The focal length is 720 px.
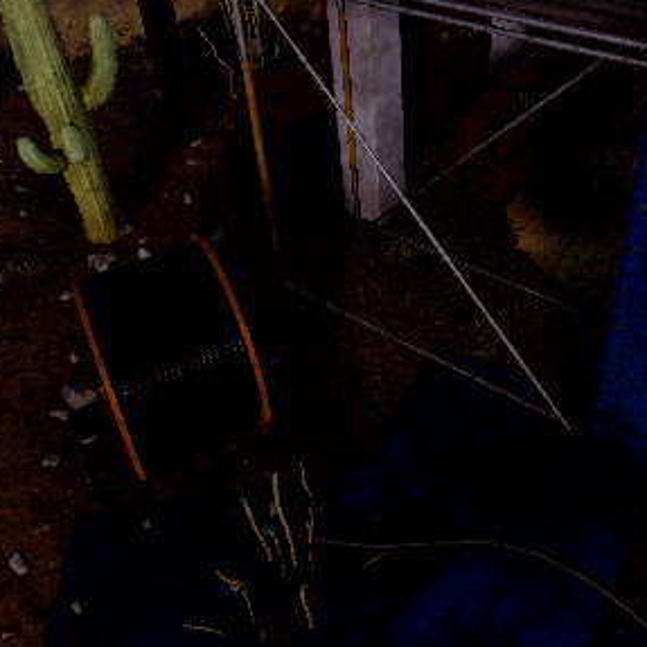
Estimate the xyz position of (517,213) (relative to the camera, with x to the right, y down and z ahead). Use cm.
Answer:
(268, -154, 952)

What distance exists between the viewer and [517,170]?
8843 millimetres

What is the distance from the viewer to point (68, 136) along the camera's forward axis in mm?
8251

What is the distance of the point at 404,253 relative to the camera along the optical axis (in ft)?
29.3

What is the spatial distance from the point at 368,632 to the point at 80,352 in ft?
14.8

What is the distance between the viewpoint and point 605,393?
6285mm

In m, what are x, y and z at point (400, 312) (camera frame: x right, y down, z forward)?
(0.94, -0.19, 8.48)

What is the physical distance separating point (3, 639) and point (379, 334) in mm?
4264

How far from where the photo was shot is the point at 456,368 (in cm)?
763

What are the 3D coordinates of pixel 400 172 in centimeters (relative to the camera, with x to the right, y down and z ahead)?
(107, -209, 952)

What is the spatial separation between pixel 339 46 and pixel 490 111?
2066 millimetres

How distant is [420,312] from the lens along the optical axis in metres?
8.40

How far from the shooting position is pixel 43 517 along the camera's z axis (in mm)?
7145

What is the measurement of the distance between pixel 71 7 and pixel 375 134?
10501 millimetres

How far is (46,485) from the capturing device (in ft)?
24.2

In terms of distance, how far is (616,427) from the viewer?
21.2ft
